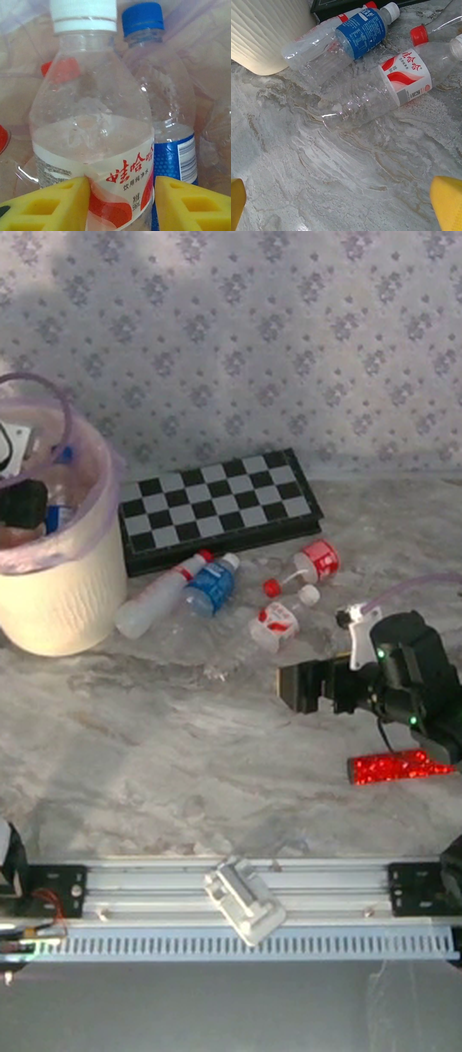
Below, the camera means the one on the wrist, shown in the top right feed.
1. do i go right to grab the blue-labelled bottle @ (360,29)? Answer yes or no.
Yes
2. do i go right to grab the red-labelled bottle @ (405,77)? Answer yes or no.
Yes
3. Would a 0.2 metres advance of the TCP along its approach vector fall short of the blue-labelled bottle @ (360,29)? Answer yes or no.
Yes
